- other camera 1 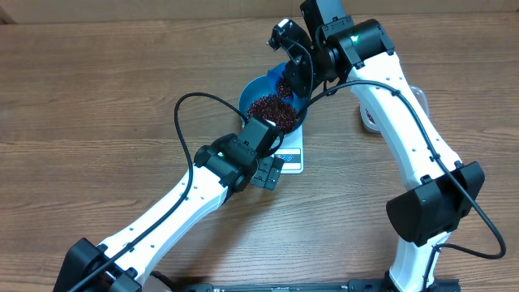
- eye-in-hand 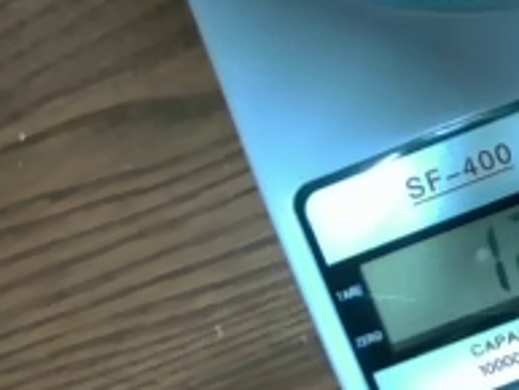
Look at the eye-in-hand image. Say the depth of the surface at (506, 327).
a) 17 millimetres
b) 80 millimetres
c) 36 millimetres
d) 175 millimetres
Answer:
d)
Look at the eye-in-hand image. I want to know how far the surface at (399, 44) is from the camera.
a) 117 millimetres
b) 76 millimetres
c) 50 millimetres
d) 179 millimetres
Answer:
d)
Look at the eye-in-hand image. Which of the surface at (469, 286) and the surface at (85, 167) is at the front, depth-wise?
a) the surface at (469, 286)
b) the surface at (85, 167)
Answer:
a)
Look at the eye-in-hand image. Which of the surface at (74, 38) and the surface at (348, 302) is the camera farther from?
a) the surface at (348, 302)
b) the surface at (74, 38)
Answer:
b)
